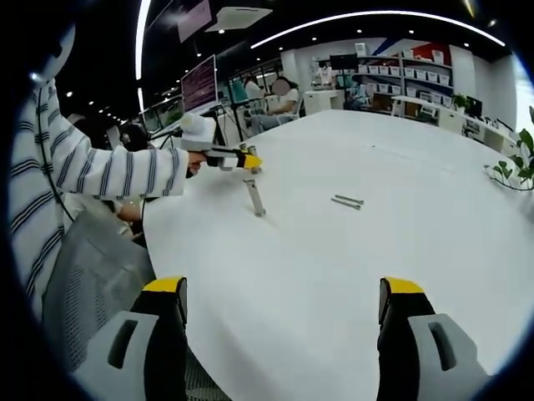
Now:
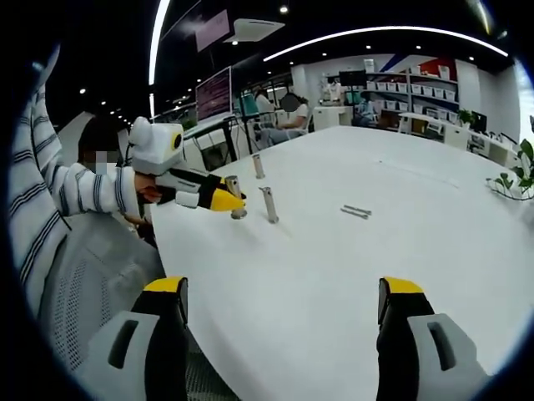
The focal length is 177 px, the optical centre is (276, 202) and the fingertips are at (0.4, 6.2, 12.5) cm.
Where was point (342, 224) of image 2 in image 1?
[333, 215]
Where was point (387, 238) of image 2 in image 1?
[381, 230]
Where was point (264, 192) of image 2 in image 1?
[248, 185]
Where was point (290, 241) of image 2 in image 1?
[280, 235]
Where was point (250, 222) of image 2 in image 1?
[238, 215]
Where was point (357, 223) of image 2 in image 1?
[349, 214]
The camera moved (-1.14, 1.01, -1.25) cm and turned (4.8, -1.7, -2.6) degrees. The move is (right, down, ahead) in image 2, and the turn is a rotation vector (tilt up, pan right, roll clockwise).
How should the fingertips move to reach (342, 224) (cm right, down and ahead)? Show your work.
Match in image 1: (333, 215)
Lens distortion: small
Without the rotation = (333, 215) rotated by (-4.8, 1.7, 2.6) degrees = (338, 233)
Disparity in y = 233 - 224 = 9 px, too small to triangulate
Estimated depth ≈ 26.8 cm
Right of the camera ≈ 10.5 cm
Down from the camera ≈ 3.5 cm
Offset = (right, down, depth) - fingertips = (10.5, 3.5, 26.8) - (0.4, 6.2, 12.5) = (10.1, -2.7, 14.3) cm
If I closed now, would that point be between the fingertips? no
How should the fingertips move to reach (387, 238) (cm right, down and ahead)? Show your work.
Match in image 1: (381, 230)
Lens distortion: too large to triangulate
Estimated depth ≈ 22.0 cm
Right of the camera ≈ 16.4 cm
Down from the camera ≈ 5.3 cm
Offset = (right, down, depth) - fingertips = (16.4, 5.3, 22.0) - (0.4, 6.2, 12.5) = (16.0, -0.9, 9.5) cm
If I closed now, would that point be between the fingertips? no
